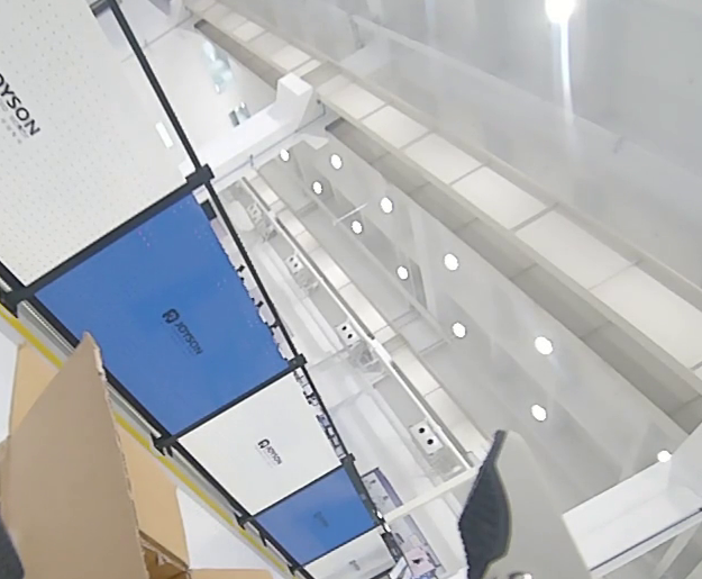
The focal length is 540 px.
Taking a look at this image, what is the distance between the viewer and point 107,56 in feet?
7.054

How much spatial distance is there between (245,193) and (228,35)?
10.502 ft

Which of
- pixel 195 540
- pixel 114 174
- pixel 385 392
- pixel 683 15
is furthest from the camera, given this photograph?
pixel 385 392

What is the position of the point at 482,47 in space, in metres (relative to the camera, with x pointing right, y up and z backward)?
(1.904, 3.610, -9.630)

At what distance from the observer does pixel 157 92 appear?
91.73 inches

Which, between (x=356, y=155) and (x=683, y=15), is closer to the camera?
(x=683, y=15)

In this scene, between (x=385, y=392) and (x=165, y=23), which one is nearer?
(x=385, y=392)

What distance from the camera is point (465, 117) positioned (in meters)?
10.151

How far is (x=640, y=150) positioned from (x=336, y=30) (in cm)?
567.5

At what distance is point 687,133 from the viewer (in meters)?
8.132

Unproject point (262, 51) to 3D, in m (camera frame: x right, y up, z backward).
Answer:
(-1.710, 4.442, -11.007)

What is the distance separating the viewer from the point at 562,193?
9.602 meters

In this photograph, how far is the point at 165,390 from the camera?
3.247 metres

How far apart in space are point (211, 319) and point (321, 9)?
969.4 centimetres

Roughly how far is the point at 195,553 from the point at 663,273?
25.805 feet

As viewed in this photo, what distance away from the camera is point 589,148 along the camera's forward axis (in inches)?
356.32

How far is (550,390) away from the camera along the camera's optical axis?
9.371 m

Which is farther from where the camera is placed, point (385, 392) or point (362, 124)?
point (362, 124)

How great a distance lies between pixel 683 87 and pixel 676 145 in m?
0.734

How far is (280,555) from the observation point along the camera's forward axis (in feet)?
16.814

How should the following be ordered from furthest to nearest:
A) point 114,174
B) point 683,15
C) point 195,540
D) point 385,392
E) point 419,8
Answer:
point 419,8 > point 385,392 > point 683,15 > point 195,540 > point 114,174

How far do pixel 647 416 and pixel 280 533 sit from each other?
5.919 m

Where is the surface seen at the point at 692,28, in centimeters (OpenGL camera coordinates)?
(387.6, 296.0, -754.2)
